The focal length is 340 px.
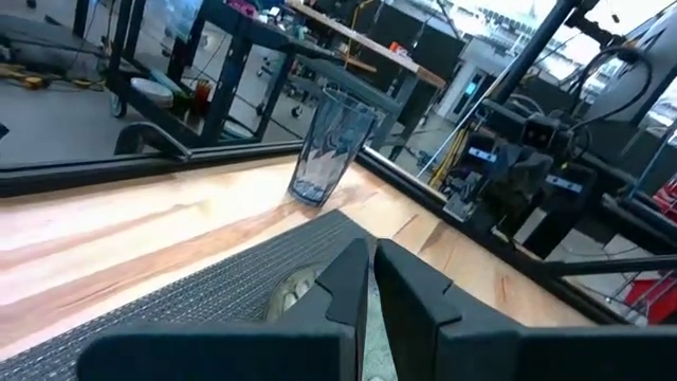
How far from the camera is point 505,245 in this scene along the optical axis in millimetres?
669

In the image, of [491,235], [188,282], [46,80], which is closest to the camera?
[188,282]

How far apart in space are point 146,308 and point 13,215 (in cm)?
12.6

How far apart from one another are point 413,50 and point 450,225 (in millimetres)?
2685

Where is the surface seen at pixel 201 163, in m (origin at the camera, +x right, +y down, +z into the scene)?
(-0.177, -0.039, 0.433)

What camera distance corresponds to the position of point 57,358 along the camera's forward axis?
185 mm

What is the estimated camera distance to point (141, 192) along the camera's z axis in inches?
13.36

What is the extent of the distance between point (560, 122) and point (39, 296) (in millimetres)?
637

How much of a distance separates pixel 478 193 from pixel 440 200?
79mm

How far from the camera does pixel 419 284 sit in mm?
74

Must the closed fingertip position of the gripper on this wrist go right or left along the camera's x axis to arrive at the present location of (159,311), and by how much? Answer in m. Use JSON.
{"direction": "left", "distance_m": 0.139}

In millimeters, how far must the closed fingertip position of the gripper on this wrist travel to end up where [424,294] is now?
41

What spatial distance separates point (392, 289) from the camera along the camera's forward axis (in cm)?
8.4

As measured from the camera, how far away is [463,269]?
0.550 m

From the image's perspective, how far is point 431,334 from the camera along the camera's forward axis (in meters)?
0.060

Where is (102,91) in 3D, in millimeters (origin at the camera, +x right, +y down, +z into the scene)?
(-1762, -754, 2494)

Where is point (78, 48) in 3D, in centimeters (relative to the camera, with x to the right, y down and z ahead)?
(-194.7, -108.1, 251.0)

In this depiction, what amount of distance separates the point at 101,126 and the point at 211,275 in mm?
2320

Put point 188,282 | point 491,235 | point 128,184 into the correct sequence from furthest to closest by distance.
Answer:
point 491,235, point 128,184, point 188,282

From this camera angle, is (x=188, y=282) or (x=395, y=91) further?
(x=395, y=91)

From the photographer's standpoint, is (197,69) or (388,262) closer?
(388,262)

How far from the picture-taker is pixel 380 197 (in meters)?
0.640

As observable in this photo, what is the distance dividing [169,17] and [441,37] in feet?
6.990

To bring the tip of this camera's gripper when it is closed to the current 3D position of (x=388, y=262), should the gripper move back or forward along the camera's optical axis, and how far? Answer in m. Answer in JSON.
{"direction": "back", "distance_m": 0.021}

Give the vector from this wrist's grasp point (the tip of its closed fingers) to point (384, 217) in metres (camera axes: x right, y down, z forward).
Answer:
(0.061, 0.020, 0.455)

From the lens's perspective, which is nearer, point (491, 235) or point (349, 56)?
point (491, 235)

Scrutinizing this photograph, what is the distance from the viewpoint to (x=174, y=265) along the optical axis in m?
0.281
